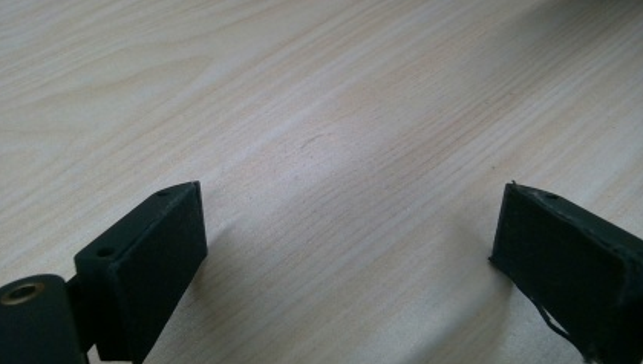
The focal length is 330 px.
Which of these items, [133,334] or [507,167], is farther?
[507,167]

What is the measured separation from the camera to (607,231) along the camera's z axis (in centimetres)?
6.4

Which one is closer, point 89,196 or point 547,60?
point 89,196

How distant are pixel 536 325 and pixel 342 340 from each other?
0.054m

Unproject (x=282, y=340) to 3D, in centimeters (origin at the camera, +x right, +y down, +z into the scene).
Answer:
(-1.1, 4.3, 8.9)

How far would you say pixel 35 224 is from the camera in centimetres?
10.4

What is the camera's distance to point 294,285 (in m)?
0.096

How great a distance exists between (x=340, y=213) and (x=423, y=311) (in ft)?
0.121

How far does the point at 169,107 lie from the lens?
4.93 inches

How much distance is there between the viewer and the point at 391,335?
0.295 feet

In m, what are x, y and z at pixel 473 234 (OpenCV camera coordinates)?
(0.047, 0.016, 0.103)

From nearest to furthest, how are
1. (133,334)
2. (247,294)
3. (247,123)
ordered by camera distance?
(133,334) < (247,294) < (247,123)

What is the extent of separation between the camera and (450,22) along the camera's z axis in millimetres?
146

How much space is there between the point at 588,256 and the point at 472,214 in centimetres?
4.3

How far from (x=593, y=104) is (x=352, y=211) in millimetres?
102

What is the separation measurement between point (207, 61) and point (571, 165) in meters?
0.142

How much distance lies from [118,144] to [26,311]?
0.079 metres

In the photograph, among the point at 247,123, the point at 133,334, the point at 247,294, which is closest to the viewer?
the point at 133,334

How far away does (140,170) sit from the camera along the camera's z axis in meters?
0.113

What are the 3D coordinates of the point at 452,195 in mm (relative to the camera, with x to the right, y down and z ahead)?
(43, 4, 109)

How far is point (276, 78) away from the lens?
13.1cm

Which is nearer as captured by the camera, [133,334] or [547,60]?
[133,334]

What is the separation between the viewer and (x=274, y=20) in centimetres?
14.8
